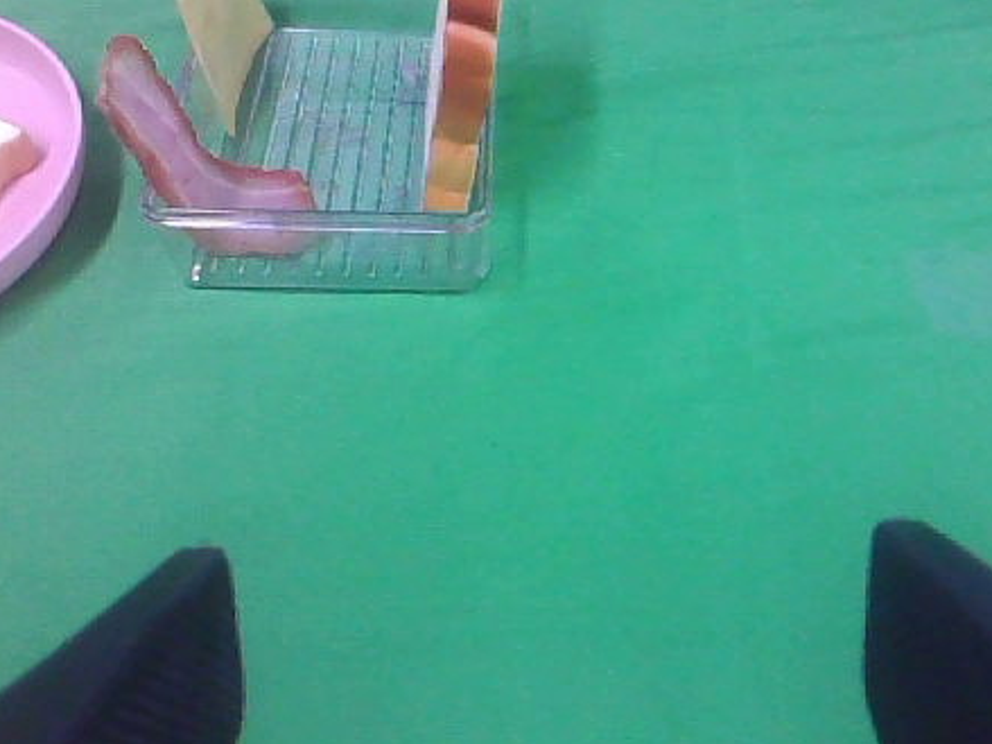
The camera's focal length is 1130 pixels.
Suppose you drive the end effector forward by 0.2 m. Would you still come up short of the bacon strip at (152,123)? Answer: yes
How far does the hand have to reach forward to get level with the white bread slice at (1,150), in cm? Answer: approximately 37.9 cm
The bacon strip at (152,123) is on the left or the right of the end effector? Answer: left
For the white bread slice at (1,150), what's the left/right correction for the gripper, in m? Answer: left by 0.218 m
